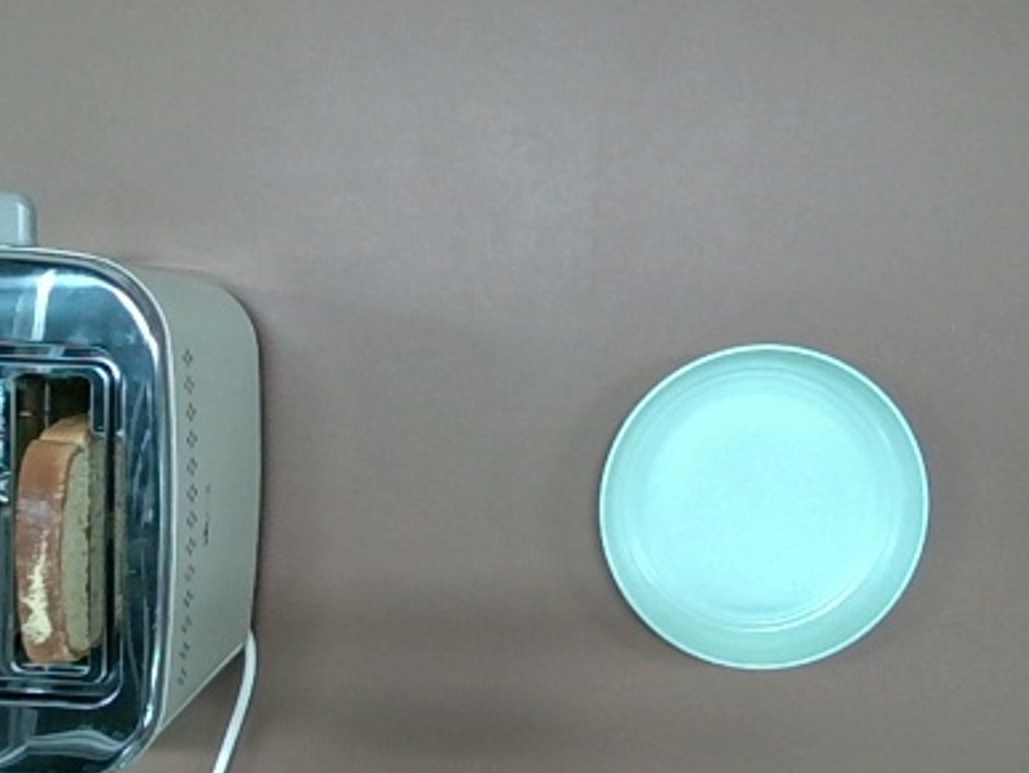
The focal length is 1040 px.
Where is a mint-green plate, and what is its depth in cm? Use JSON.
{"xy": [766, 483], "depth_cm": 63.9}
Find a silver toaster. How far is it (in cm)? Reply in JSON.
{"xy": [11, 337], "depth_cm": 46.4}
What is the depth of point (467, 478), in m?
0.648
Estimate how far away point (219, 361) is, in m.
0.555
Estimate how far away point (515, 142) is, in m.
0.629
